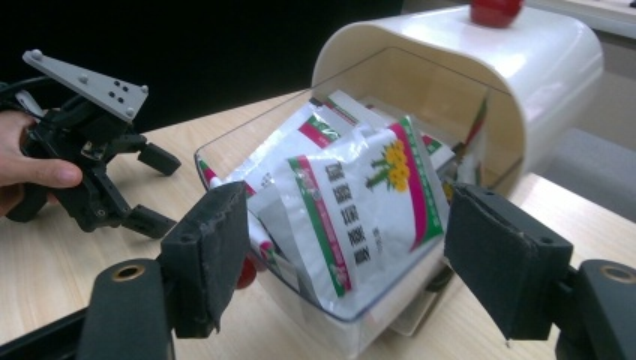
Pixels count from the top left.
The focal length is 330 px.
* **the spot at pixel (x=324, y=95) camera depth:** 21 centimeters
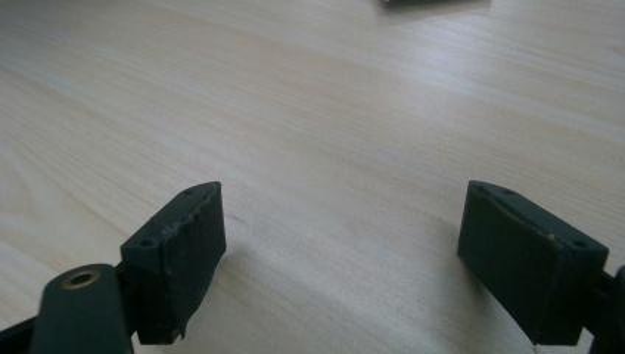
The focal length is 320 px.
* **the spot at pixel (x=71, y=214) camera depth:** 12 centimeters
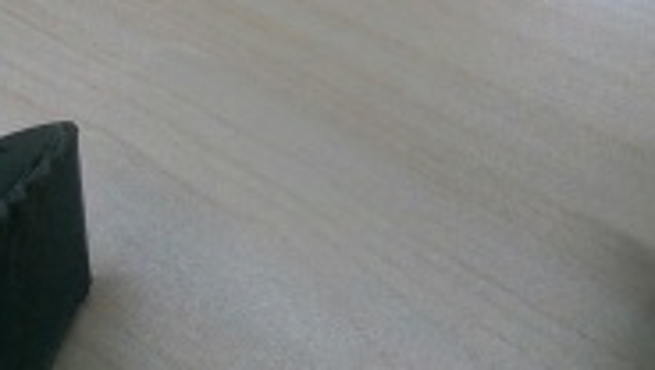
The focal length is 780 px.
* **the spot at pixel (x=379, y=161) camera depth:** 12 centimeters
